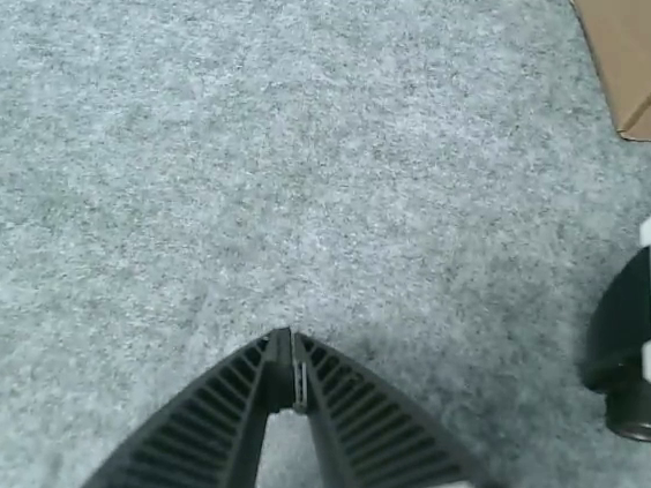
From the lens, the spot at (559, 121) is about 8.7 inches away.
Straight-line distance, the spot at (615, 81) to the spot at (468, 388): 5.6 inches.
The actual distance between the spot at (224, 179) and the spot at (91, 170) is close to 2.0 inches.
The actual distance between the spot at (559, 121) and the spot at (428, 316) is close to 4.2 inches.
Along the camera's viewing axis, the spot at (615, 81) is 8.5 inches out.
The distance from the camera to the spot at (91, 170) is 7.8 inches.
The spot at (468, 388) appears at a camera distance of 6.6 inches.
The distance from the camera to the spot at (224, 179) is 7.8 inches.
